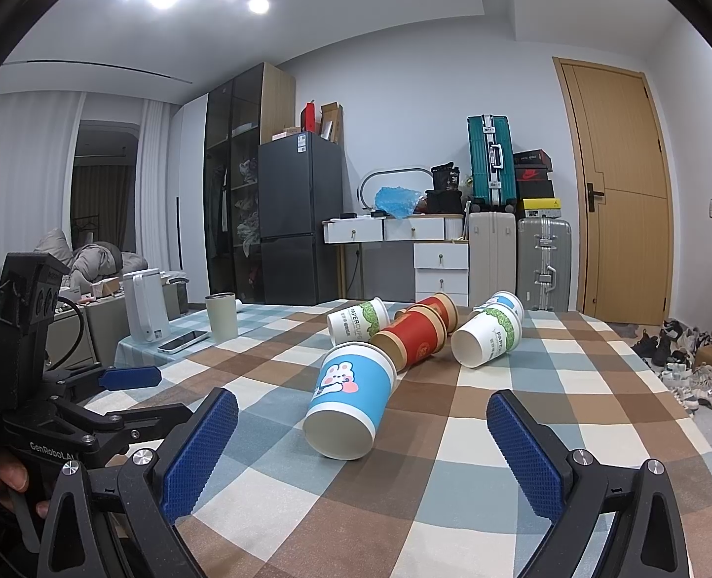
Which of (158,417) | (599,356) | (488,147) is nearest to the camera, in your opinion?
(158,417)

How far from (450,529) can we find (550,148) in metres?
2.671

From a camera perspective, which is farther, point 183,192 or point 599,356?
point 183,192

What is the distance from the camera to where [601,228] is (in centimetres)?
183.5

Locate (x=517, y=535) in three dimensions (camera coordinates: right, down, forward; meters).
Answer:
(0.095, 0.142, 0.112)

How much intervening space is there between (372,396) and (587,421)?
0.212 m

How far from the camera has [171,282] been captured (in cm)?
121.2

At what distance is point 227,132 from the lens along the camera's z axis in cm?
237.5

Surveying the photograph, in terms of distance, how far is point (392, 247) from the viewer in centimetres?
239.5

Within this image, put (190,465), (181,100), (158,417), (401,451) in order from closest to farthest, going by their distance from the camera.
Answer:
(190,465)
(158,417)
(401,451)
(181,100)

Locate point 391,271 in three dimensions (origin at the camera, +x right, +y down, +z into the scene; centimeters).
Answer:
(28.6, -14.2, 243.1)

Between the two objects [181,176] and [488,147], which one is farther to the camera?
[181,176]

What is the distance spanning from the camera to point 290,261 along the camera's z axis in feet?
7.340

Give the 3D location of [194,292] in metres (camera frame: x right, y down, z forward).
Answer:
(-1.664, 0.012, 2.797)

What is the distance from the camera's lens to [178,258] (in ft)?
9.302

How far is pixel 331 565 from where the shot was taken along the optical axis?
0.111 metres

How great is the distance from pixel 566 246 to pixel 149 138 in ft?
13.131

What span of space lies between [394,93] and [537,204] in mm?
1544

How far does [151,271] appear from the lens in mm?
772

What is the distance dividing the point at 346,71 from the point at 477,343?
296.9 centimetres

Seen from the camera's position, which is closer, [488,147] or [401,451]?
[401,451]

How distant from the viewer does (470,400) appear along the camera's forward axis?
11.10 inches

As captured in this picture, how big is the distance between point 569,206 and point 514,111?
90.3 centimetres
